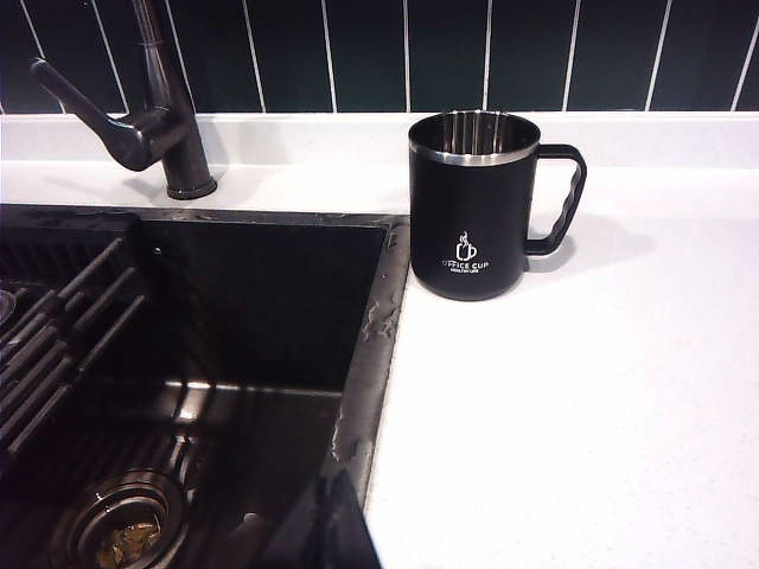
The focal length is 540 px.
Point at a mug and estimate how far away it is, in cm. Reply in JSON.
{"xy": [473, 208], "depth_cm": 33.6}
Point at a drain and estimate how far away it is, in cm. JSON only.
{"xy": [116, 534], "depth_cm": 48.9}
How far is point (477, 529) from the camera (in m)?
0.25
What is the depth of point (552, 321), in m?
0.36
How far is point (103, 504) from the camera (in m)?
0.50
